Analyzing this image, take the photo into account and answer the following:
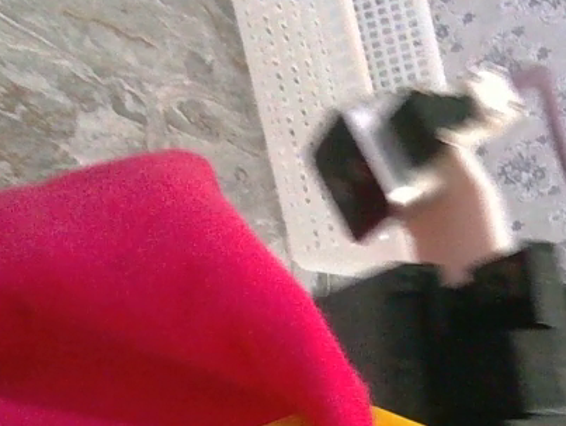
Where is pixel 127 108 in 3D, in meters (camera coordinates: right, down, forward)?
(-0.084, -0.056, 0.309)

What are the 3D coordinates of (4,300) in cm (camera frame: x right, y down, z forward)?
(-7.7, 2.4, 15.8)

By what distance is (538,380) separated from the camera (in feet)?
0.390

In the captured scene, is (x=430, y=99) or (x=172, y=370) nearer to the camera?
(x=172, y=370)

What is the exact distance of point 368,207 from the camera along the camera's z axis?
18.1 centimetres

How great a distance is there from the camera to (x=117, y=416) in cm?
14.7

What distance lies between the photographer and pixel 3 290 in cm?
15.7

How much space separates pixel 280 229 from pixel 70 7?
8.07 inches

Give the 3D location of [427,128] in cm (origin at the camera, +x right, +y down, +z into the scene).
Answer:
(4.5, -2.6, 16.8)

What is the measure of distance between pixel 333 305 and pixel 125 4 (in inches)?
10.03

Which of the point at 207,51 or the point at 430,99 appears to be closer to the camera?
the point at 430,99

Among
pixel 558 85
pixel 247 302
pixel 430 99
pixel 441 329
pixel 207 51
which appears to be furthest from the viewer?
pixel 558 85

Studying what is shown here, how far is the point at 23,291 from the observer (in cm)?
15.4

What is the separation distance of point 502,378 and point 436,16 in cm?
54.5

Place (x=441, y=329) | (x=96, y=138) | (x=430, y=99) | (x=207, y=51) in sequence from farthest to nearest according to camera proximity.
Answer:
(x=207, y=51) → (x=96, y=138) → (x=430, y=99) → (x=441, y=329)

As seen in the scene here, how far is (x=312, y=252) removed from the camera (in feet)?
1.346

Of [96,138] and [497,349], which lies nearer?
[497,349]

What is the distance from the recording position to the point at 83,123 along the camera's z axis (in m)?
0.282

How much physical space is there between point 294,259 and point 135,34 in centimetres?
19.4

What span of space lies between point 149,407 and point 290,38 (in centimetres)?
30.0

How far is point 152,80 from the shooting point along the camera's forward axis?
13.11 inches

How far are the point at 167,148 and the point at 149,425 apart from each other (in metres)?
0.215

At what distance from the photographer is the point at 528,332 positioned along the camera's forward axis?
0.403ft
